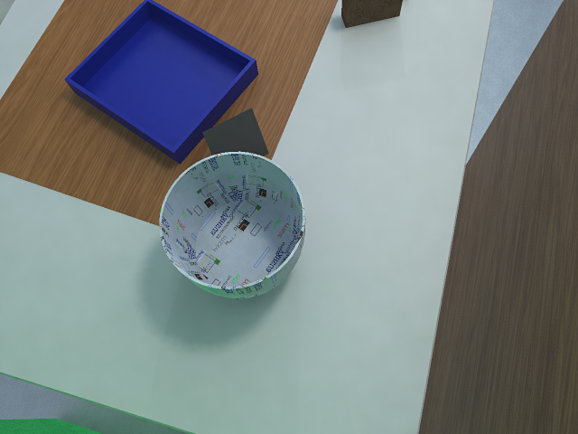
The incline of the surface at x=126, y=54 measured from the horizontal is 0 deg.
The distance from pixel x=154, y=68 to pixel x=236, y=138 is 17.9 cm.
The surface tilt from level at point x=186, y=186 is 88 deg.
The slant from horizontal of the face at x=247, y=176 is 83 deg.
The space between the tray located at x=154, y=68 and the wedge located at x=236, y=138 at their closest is 2.8 cm.
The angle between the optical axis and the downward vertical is 21 deg.
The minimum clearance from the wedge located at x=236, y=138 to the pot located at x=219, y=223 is 3.3 cm.
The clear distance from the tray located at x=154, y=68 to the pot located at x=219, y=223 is 6.8 cm.
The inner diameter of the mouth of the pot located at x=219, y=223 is 13.8 cm.
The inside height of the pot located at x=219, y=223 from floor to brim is 9.0 cm.
